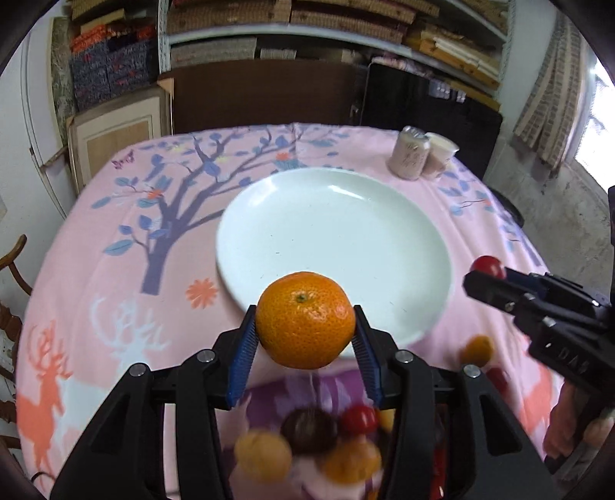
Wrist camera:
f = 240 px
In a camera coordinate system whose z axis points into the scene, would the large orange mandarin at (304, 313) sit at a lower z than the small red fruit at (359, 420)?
yes
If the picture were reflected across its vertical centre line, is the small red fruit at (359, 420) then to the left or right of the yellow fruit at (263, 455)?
left
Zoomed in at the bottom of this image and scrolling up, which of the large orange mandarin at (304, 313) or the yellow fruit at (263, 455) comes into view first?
the yellow fruit
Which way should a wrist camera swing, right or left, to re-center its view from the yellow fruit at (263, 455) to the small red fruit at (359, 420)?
right
